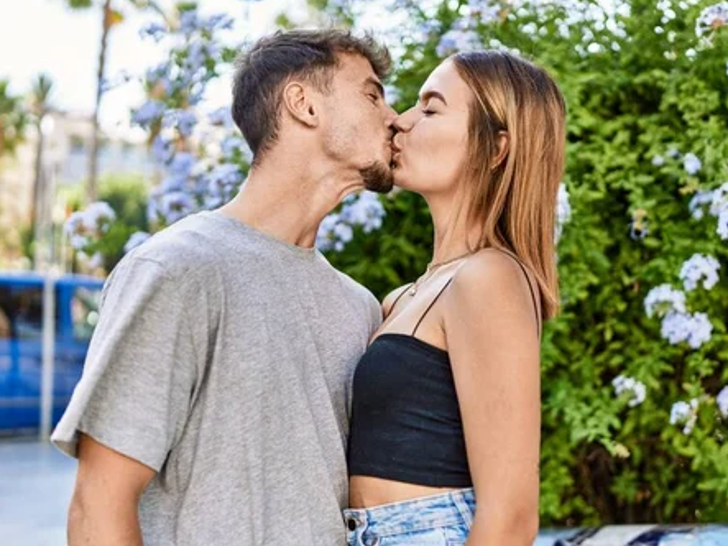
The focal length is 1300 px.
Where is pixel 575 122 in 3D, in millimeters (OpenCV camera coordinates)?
(649, -461, 3969)

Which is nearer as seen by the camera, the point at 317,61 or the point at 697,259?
the point at 317,61

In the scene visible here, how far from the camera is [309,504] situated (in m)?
1.97

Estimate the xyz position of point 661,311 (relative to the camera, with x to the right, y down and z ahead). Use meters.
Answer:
(0.88, 0.11, 3.84)

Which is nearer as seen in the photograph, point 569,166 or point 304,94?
point 304,94

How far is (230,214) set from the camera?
2141mm

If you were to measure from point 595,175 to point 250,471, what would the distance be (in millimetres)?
2296

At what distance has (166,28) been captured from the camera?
16.1ft

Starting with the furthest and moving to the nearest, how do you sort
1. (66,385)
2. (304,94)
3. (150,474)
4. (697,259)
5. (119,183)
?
(119,183)
(66,385)
(697,259)
(304,94)
(150,474)

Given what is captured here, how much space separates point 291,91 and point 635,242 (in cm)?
214

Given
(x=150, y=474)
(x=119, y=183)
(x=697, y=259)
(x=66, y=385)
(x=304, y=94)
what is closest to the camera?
(x=150, y=474)

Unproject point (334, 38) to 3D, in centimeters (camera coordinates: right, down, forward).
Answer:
(-5, -41, 228)

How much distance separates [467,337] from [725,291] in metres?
2.26

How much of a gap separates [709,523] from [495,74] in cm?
221

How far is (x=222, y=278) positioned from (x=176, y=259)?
0.08 m

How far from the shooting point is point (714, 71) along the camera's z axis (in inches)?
157

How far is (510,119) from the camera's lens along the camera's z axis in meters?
2.13

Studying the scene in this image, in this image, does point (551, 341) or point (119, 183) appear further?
point (119, 183)

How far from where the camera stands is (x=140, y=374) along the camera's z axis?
181cm

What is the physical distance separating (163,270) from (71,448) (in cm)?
28

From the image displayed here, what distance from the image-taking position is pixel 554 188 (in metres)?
2.14

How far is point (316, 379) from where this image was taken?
204 centimetres

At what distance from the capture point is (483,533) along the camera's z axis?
1.85 m
